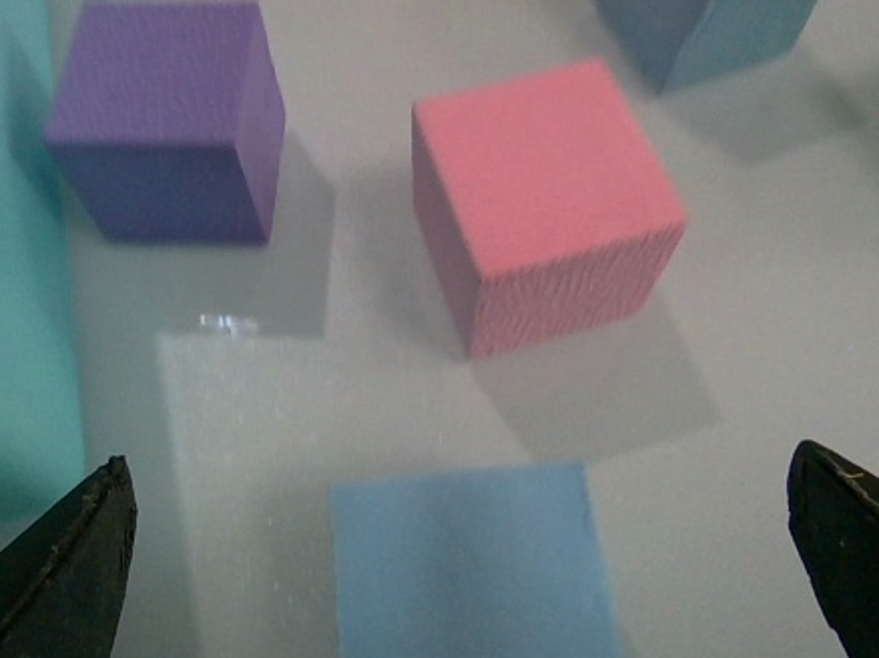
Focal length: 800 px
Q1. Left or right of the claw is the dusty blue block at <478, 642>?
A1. right

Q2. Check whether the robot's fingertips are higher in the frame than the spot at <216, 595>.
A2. yes

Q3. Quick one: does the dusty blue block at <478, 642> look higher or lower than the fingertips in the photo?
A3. lower

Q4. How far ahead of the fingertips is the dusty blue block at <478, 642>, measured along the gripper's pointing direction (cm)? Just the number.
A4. 3.6

